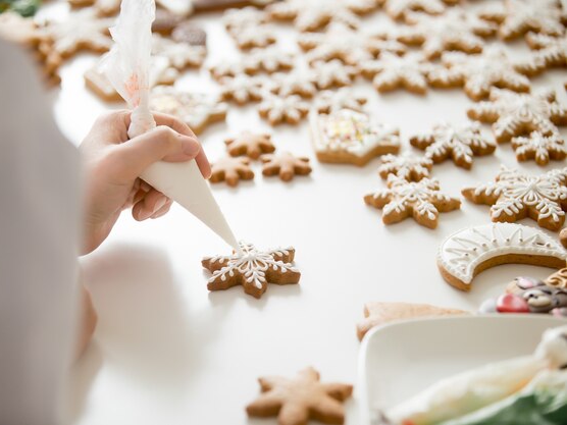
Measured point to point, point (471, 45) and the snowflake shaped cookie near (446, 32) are 31 mm apart.
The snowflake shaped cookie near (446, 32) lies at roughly 986 mm from the camera.
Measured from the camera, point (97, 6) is 1059 mm away.
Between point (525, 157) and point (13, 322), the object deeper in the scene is point (525, 157).
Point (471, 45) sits 967 mm from the camera.
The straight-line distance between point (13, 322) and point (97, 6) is 612 mm.
